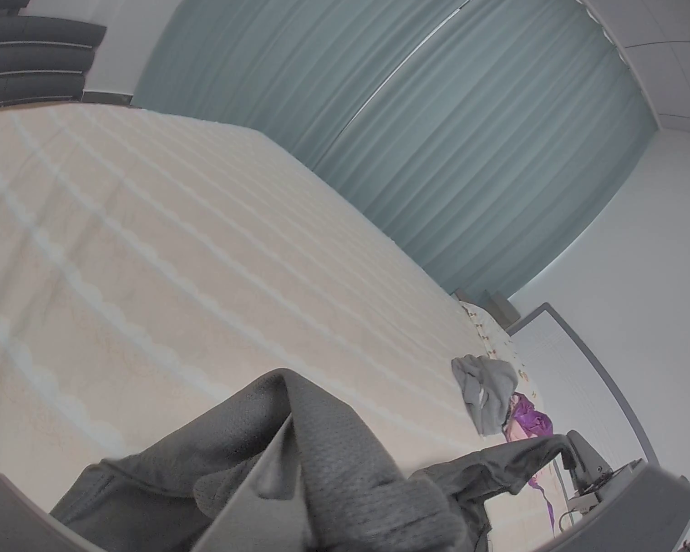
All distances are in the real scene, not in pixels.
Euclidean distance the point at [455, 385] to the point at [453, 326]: 15.9 in.
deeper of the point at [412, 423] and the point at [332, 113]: The point at [332, 113].
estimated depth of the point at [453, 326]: 34.3 in.
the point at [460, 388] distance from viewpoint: 20.1 in.
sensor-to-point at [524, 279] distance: 62.6 in.
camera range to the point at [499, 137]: 47.3 in.
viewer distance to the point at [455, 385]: 19.9 in.
